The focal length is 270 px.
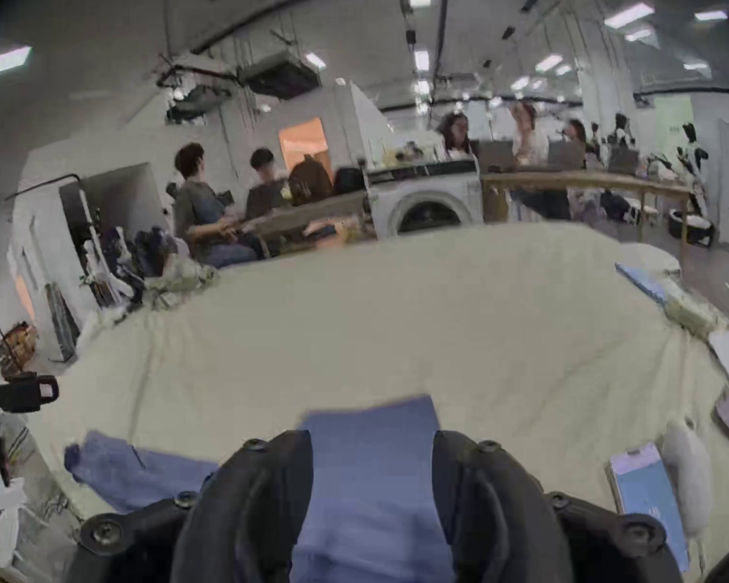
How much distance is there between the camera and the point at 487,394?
32.7 cm

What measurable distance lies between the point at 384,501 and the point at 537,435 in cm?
19.0

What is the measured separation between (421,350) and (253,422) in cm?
30.5

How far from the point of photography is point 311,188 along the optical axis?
4.888 ft

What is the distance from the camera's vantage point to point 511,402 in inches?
11.84

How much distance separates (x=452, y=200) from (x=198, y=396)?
4.439ft

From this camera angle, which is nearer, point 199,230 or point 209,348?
point 209,348

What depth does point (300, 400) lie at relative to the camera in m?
0.405

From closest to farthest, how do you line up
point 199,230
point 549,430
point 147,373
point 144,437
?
point 549,430 < point 144,437 < point 147,373 < point 199,230

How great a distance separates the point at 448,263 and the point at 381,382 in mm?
502

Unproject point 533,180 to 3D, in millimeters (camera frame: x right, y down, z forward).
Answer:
(858, -590, 1162)

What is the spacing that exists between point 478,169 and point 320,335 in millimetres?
1196

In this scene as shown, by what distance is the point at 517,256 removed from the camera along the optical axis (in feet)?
2.408

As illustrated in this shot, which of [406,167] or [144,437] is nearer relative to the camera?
[144,437]

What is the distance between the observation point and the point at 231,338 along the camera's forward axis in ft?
2.196

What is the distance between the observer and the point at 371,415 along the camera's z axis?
34.4 cm

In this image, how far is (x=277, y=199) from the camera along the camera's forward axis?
5.473 ft

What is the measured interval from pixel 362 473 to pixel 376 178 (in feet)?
4.557

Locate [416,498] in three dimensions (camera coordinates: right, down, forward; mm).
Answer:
(51, 204, 214)

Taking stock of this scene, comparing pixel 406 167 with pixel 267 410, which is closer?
pixel 267 410

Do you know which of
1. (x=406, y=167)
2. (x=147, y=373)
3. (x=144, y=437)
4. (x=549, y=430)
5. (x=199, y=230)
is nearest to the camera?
(x=549, y=430)

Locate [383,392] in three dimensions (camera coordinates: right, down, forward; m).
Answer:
(0.027, 0.149, 0.383)

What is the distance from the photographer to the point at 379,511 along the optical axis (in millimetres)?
208
